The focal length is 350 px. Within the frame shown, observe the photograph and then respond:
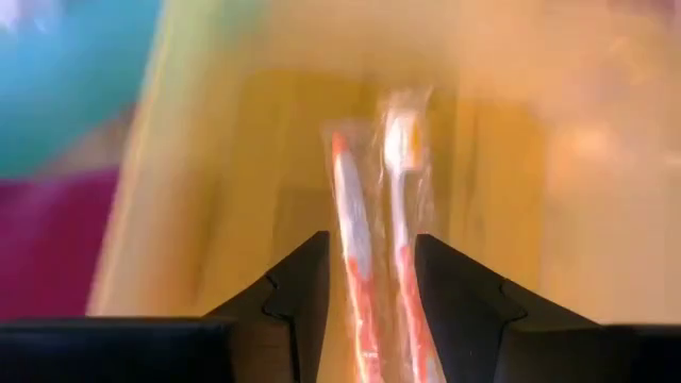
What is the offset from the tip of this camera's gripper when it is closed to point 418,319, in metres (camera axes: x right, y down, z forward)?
(0.023, 0.036, 0.040)

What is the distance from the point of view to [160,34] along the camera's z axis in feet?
0.575

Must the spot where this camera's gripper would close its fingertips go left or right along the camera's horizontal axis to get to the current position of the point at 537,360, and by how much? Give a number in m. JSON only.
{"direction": "right", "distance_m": 0.018}

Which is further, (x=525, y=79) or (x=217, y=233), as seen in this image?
(x=525, y=79)

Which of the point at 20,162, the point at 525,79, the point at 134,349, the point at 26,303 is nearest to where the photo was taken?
the point at 134,349

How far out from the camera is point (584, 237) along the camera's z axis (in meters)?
0.178

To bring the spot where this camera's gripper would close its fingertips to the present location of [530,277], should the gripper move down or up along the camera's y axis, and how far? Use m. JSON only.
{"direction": "down", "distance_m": 0.023}

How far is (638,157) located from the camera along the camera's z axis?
188 mm

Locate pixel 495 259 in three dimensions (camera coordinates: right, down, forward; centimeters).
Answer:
(7.7, 3.3, 17.3)

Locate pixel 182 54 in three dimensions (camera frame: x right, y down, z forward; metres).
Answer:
(-0.082, -0.072, 0.175)

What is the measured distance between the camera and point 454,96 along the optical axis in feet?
0.601

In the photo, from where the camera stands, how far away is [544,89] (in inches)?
7.44

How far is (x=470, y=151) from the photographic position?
0.180m

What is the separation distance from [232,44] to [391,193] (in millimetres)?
112

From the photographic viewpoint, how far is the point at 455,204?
175 mm

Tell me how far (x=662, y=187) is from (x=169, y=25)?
27.7cm

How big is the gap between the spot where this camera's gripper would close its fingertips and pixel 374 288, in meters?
0.047

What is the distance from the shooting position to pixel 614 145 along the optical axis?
18.8 cm

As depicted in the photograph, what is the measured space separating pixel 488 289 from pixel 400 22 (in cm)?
16.5

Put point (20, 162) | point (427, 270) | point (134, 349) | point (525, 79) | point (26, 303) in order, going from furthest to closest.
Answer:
point (525, 79) → point (20, 162) → point (26, 303) → point (427, 270) → point (134, 349)

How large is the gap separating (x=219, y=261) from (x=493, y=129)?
0.155 meters

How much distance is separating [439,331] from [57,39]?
216 mm

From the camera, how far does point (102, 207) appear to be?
0.137 metres

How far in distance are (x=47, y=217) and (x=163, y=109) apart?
0.071m

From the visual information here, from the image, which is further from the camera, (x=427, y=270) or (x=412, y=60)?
(x=412, y=60)

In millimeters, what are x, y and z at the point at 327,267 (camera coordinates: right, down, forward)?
(-4, 19, 91)

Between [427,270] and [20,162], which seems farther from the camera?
[20,162]
